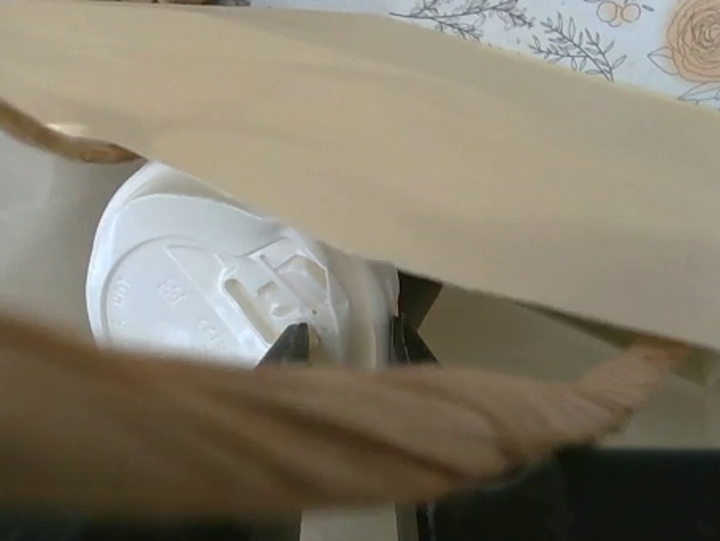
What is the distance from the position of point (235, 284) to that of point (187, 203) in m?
0.022

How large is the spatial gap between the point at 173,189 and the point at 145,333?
44mm

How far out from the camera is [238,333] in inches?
6.08

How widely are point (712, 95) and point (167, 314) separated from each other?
0.858 ft

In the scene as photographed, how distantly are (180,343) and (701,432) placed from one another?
0.627ft

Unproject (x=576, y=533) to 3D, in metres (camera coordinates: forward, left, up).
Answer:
(0.034, -0.012, -0.014)

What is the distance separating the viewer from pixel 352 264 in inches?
5.36

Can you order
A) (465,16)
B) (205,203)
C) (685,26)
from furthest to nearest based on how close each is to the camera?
(465,16), (685,26), (205,203)

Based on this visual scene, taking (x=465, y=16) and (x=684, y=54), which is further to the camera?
(x=465, y=16)

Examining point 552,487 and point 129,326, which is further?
point 129,326

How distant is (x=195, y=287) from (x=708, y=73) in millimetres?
254

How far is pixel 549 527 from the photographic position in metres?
0.038

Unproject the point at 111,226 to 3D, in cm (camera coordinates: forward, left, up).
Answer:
(15.1, 6.1, 1.1)

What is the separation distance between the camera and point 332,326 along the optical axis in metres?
0.140

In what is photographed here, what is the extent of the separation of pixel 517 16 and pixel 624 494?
31.7 cm

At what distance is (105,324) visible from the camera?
166mm

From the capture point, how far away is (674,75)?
28.7cm

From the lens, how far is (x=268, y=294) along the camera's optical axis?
5.78 inches

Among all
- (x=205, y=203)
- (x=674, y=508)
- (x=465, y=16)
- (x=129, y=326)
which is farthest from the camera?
(x=465, y=16)

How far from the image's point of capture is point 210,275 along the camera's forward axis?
15.0 centimetres

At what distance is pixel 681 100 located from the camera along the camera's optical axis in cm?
29.0

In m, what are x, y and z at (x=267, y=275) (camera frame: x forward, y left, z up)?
(0.144, 0.021, -0.001)
